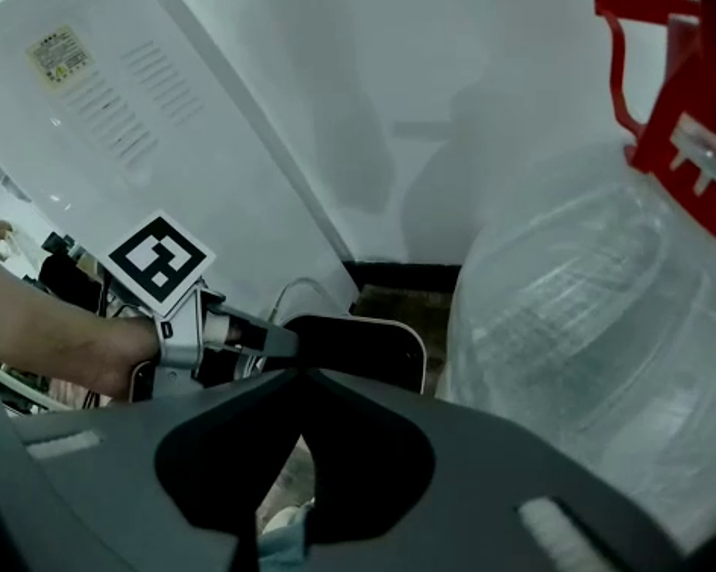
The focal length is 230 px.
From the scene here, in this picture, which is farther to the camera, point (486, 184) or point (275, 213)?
point (275, 213)

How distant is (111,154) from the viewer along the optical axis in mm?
125

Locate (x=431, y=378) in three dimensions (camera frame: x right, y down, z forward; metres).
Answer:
(0.155, 0.191, 0.468)

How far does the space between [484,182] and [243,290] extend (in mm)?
379

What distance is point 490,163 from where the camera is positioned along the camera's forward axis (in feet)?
0.848

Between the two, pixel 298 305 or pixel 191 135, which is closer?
pixel 191 135

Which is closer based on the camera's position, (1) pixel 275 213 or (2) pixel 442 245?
(1) pixel 275 213

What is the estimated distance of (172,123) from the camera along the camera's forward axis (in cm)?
16.9

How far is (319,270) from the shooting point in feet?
1.499

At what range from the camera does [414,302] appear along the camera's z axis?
0.558 metres

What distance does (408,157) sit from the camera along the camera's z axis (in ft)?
0.946

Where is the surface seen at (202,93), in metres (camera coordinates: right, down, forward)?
(-0.185, -0.242, 0.185)

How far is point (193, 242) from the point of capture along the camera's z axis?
5.69 inches

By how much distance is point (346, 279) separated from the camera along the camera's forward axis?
55.3cm

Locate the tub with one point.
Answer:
(361, 343)

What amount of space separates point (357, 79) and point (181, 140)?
0.223 metres

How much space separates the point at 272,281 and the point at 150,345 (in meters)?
0.247

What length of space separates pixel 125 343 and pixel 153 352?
0.022m
